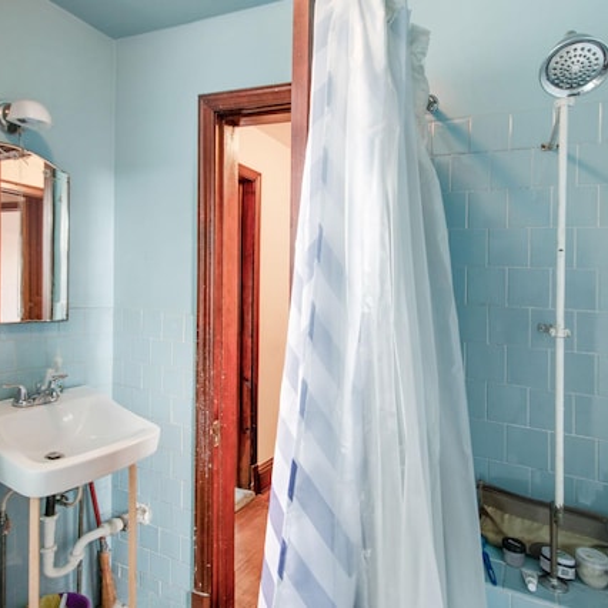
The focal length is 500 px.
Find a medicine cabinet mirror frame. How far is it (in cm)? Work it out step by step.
Location: (12, 236)
Edge pixels: (3, 142), (17, 321)
Span in the image = √((17 − 3)² + (321 − 142)²) = 180 px
Real span ≈ 59.6 cm
Distance = focal length × real span / span in the image = 500 × 59.6 / 180 = 165.6 cm
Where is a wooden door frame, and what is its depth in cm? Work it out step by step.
Location: (250, 323)
Edge pixels: (247, 488), (250, 169)
Span in the image = √((250 − 247)² + (488 − 169)²) = 319 px
Real span ≈ 180.1 cm
Distance = focal length × real span / span in the image = 500 × 180.1 / 319 = 282.3 cm
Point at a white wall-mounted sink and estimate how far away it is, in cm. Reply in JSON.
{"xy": [56, 441], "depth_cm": 166.6}
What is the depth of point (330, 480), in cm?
79.7
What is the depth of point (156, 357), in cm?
195.8
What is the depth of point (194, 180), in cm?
190.1
